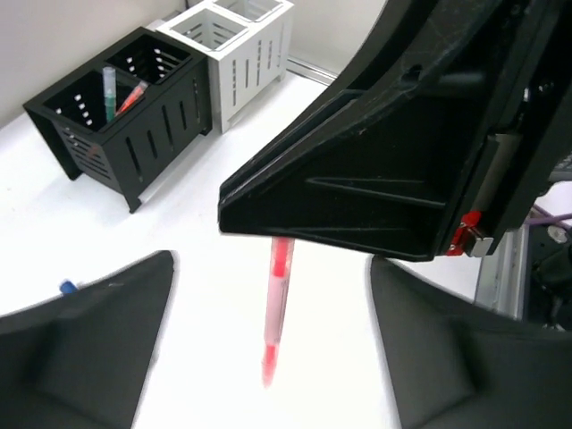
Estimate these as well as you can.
[request] What's the camera depth reading for the red pen near (133, 94)?
[reply] Approx. 38.6 centimeters.
[request] Depth ordering question: the spot at pixel (234, 147) in front of the green pen near (110, 90) relative to the camera? Write 1 for yes and 0 for no.
[reply] 0
[request] Which of the spot at pixel (54, 391) or the spot at pixel (426, 157) is the shorter distance from the camera?
[reply] The spot at pixel (54, 391).
[request] What's the depth to the spot at pixel (471, 251)?
[reply] Approx. 12.4 centimeters.
[request] Could you work out the distance between the green pen near (110, 90) and the spot at pixel (168, 312)?
[reply] Approx. 25.4 centimeters.
[request] What's the 3D distance the red pen near (133, 94) to the spot at pixel (54, 391)?
[reply] Approx. 37.9 centimeters.
